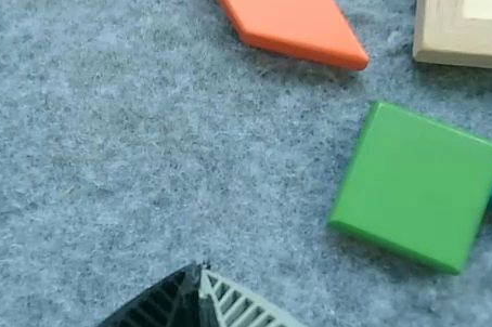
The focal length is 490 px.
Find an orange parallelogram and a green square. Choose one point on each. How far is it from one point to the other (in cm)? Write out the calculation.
Orange parallelogram: at (277, 3), depth ≈ 13.1 cm
Green square: at (415, 191), depth ≈ 12.4 cm
Difference across the image ≈ 6.1 cm
Depth difference = 13.1 - 12.4 = 0.7 cm
Total distance = √(difference across the image² + depth difference²) = √(6.1² + 0.7²) = 6.1 cm
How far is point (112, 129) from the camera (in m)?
0.142
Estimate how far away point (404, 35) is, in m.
0.137
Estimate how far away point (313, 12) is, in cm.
13.0
